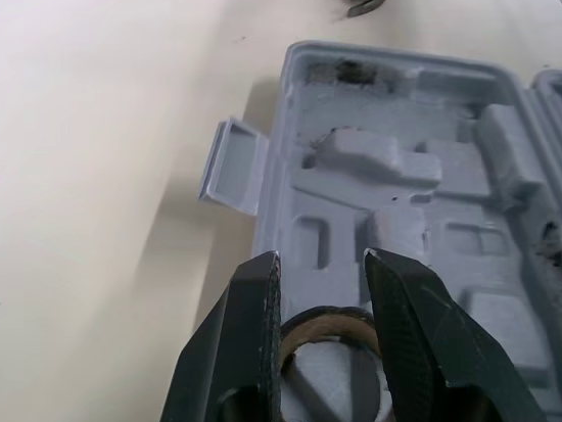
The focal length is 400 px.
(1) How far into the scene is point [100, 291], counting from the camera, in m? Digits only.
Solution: 0.129
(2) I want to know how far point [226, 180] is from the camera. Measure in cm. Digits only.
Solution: 13.8
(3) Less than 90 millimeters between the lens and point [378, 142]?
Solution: nope
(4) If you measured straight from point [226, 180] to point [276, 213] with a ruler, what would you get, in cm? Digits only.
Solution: 2.1
